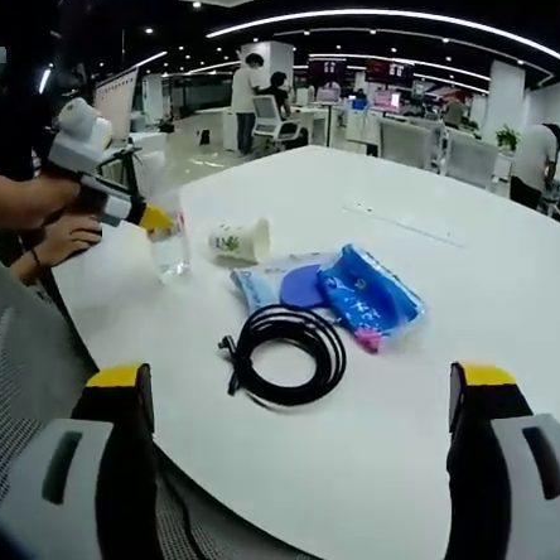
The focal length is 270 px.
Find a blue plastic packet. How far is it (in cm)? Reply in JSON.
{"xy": [376, 307], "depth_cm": 31.6}
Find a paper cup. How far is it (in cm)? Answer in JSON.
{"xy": [247, 244], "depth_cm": 38.5}
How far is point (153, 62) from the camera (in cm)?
406.2
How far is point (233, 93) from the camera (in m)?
3.258
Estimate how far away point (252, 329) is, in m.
0.284
